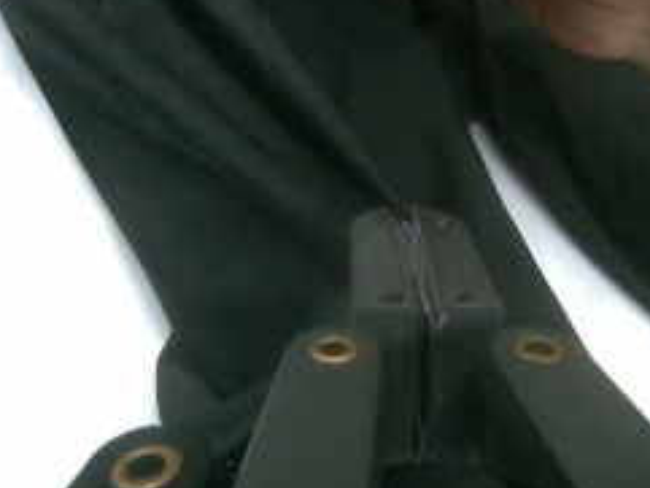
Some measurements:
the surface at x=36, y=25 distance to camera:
0.17 metres
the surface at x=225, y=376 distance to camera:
0.14 metres
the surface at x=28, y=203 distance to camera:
0.15 metres
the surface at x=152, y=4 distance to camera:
0.18 metres
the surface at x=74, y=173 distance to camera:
0.16 metres
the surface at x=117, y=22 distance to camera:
0.18 metres
